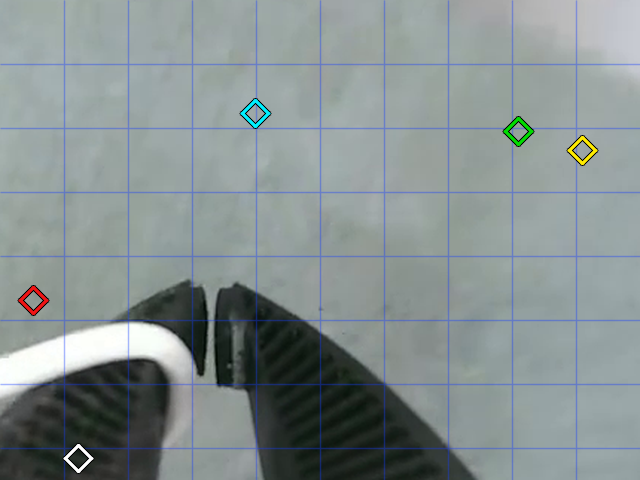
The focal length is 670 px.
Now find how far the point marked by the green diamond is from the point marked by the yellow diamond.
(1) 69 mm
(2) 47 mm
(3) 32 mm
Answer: 2
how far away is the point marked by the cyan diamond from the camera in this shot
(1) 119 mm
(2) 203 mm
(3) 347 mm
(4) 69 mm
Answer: 3
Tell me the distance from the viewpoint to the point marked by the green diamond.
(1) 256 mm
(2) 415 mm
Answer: 2
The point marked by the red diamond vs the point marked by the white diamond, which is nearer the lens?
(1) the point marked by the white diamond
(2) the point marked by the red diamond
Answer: 1
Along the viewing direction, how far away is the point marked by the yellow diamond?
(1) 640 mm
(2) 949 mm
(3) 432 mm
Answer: 3
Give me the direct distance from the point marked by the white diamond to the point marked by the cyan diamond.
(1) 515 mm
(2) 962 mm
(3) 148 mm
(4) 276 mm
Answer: 4
